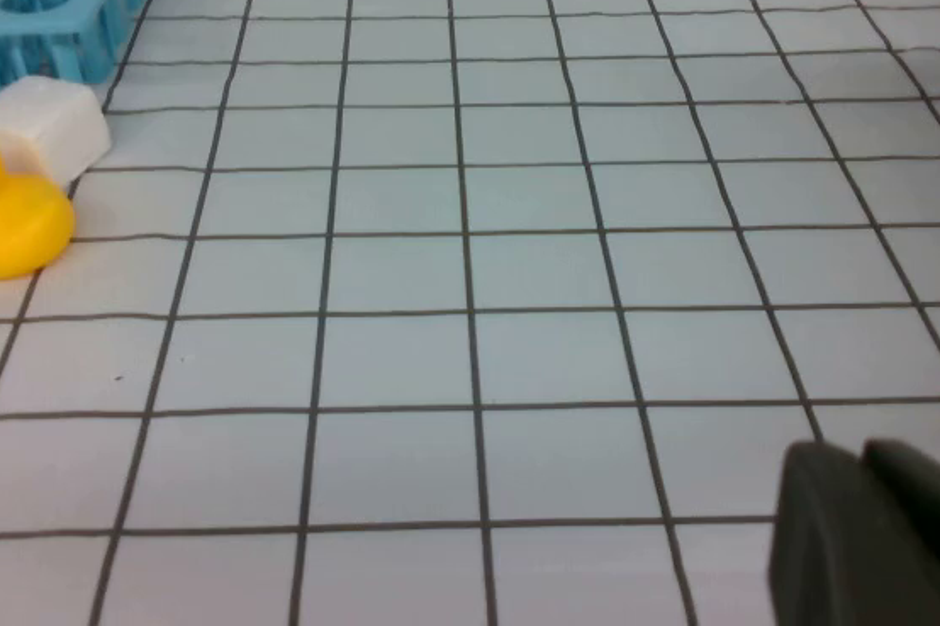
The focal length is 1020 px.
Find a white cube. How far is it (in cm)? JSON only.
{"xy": [44, 124], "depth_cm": 34.9}
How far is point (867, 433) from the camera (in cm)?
29.1
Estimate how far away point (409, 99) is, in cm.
41.4
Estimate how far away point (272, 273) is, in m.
0.334
